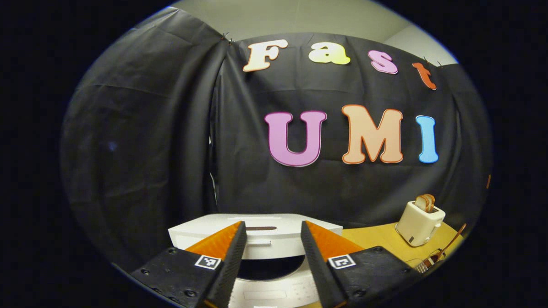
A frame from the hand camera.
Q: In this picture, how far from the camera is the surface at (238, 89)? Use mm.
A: 756 mm
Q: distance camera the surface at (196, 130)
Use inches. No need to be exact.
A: 25 in
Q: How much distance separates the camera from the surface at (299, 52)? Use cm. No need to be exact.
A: 66 cm
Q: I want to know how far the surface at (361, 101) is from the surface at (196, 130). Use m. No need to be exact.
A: 0.81 m
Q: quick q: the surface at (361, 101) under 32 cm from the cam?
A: nope
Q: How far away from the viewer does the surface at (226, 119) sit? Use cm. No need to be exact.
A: 73 cm
